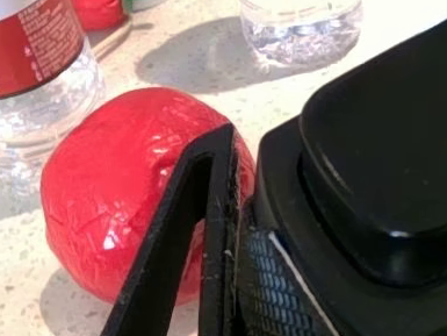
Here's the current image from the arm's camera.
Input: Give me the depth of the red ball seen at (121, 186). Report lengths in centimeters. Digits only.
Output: 25.4
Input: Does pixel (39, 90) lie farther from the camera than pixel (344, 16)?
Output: no
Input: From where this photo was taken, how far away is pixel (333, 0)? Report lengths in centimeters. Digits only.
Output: 37.4
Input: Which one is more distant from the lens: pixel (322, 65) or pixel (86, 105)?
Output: pixel (322, 65)
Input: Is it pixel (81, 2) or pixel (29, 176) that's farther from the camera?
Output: pixel (81, 2)
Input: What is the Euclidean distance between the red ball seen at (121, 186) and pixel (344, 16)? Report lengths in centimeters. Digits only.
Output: 18.0
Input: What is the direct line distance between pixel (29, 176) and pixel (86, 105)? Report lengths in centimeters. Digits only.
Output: 4.2
